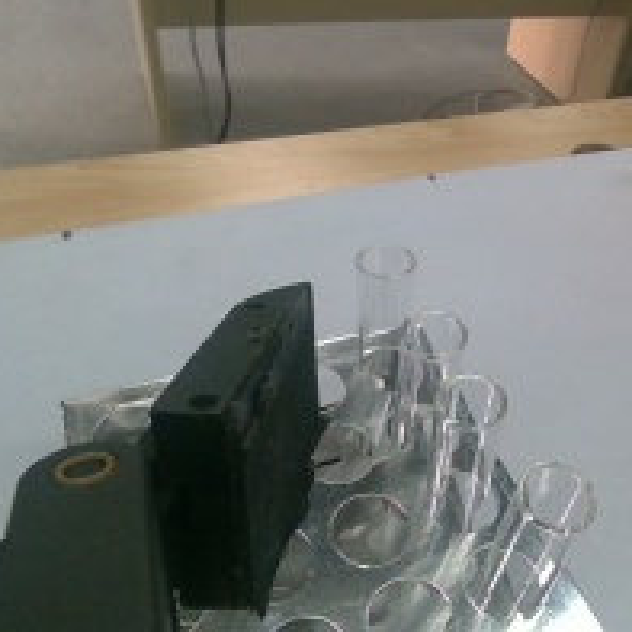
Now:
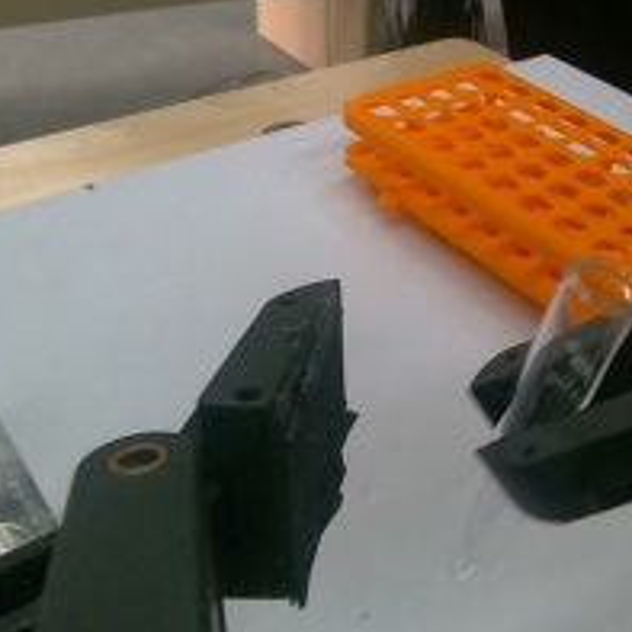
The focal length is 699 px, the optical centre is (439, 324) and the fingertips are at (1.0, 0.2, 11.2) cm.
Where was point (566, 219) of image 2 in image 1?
out of view
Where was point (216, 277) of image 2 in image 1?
[547, 282]
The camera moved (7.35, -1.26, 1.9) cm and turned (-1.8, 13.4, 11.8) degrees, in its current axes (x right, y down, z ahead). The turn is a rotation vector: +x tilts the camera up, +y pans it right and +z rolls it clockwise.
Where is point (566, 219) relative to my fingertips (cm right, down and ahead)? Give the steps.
In image 1: out of view, so can't triangulate
Depth by eye ≈ 32.9 cm
Right of the camera = (x − centre x) × depth ÷ focal length = (566 − 439) × 32.9 ÷ 699 = 6.0 cm
Down from the camera = (y − centre y) × depth ÷ focal length = (219 − 324) × 32.9 ÷ 699 = -4.9 cm
Offset = (right, down, depth) − fingertips = (6.0, -4.9, 32.9) − (1.0, 0.2, 11.2) = (5.0, -5.1, 21.7) cm
Between the fingers? no
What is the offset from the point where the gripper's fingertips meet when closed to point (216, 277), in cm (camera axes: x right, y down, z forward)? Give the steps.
In image 1: (547, 282)
Lens distortion: small
Corrected for the turn = (547, 282) rotated by (1.8, -13.4, -11.8) degrees = (371, 256)
Disparity in x = 371 − 216 = 155 px
Pixels from centre = 371 − 439 = -68 px
Depth = (focal length × move right − pixels from centre × move ahead) ÷ disparity = (699 × 7.35 − (-68) × 1.9) ÷ 155 = (5137.65 − (-129.2)) ÷ 155 = 5266.85 ÷ 155 = 34.0 cm
Right of the camera = (x − centre x) × depth ÷ focal length = (216 − 439) × 34.0 ÷ 699 = -10.8 cm
Down from the camera = (y − centre y) × depth ÷ focal length = (277 − 324) × 34.0 ÷ 699 = -2.3 cm
Offset = (right, down, depth) − fingertips = (-10.8, -2.3, 34.0) − (1.0, 0.2, 11.2) = (-11.8, -2.5, 22.8) cm
Between the fingers? no
